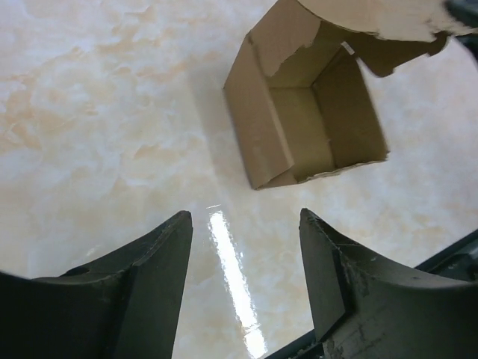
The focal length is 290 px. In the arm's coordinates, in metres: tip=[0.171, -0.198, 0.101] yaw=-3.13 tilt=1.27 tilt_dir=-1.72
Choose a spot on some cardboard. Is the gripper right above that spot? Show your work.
Cardboard: at (306, 120)
Going straight down, the gripper lands at: (193, 241)
Offset right in the image ≈ 0.106 m
Offset up in the image ≈ 0.128 m
Image right, in the arm's axes = (cos(yaw), sin(yaw)) = (cos(-3.13), sin(-3.13)) = (-1.000, -0.012)
Image up, in the arm's axes = (-sin(yaw), cos(yaw)) = (0.012, -1.000)
Move = offset right × image right + offset up × image up = 0.106 × (-1.000, -0.012) + 0.128 × (0.012, -1.000) = (-0.104, -0.129) m
Target = tip + move = (0.171, -0.198) + (-0.104, -0.129) = (0.067, -0.327) m
Length of the move = √((-0.104)² + (-0.129)²) = 0.166 m
Lined up (within 0.02 m)? 0.166 ≥ 0.02, so no
